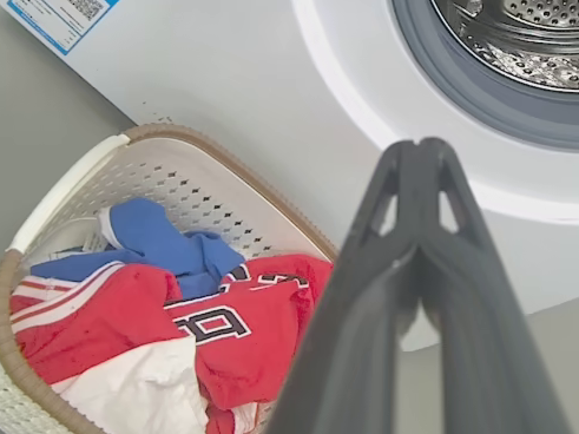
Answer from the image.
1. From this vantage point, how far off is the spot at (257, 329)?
Approx. 517 mm
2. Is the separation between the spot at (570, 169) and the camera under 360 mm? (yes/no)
No
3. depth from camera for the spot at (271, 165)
Approx. 618 mm
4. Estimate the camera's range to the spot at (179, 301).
Approx. 509 mm
